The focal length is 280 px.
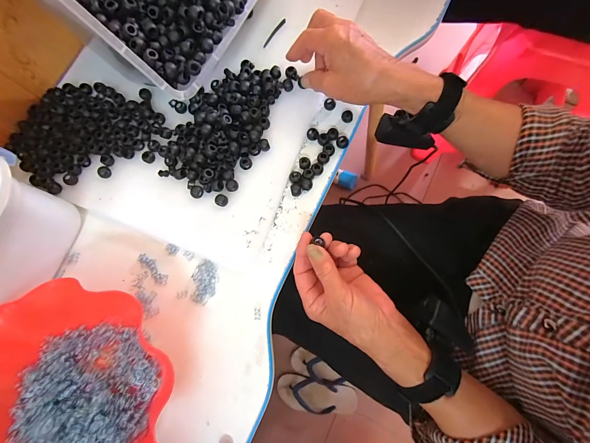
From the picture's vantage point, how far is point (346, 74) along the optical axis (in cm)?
29.3

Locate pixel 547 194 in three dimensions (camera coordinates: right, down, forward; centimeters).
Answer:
(27.6, -2.9, 30.9)

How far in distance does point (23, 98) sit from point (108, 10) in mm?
223

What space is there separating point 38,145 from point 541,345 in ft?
2.068

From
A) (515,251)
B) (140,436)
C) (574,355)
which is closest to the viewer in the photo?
(574,355)

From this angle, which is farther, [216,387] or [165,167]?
[165,167]

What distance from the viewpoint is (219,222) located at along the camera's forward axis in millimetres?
346

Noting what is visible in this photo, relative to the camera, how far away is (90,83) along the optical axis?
16.16 inches

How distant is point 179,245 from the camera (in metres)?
0.347

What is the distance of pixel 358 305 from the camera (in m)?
0.276

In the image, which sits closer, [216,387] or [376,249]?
[216,387]

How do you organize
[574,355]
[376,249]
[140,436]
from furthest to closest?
[376,249] > [140,436] > [574,355]

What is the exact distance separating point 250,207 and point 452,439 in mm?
320

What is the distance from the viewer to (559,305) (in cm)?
26.4

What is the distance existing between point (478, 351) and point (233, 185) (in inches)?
13.78

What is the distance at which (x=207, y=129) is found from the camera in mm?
344

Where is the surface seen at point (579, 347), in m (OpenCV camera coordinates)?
(0.238, 0.106, 0.236)

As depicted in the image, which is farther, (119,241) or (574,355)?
(119,241)

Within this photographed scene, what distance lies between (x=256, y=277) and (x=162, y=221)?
0.138 meters

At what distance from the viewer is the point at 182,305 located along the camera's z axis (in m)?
0.333

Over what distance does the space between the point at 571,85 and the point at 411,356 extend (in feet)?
2.407

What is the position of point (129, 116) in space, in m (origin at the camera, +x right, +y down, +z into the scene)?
(-0.224, -0.142, 0.382)

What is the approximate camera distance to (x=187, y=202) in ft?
1.157
